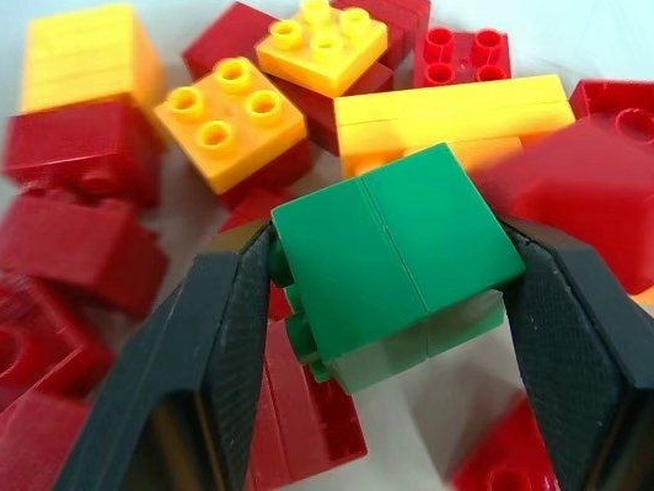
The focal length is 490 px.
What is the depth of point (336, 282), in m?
0.087
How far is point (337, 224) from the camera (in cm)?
9.3
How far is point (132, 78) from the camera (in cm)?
14.1
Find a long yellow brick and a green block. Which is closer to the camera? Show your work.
Long yellow brick: at (454, 122), depth ≈ 13.2 cm
Green block: at (393, 250), depth ≈ 8.9 cm
Depths: 8.9 < 13.2
Closer to the camera: green block
